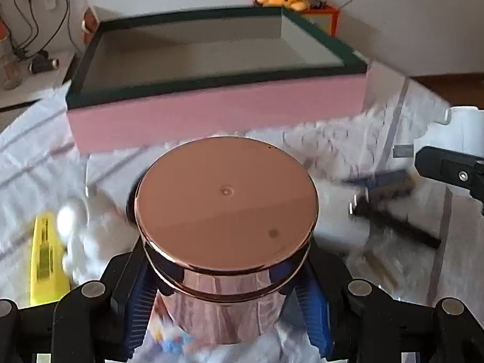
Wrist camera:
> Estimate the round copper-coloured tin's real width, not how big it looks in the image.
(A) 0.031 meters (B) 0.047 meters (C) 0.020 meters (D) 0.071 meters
B
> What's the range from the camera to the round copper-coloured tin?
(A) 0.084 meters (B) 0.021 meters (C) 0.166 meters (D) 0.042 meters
A
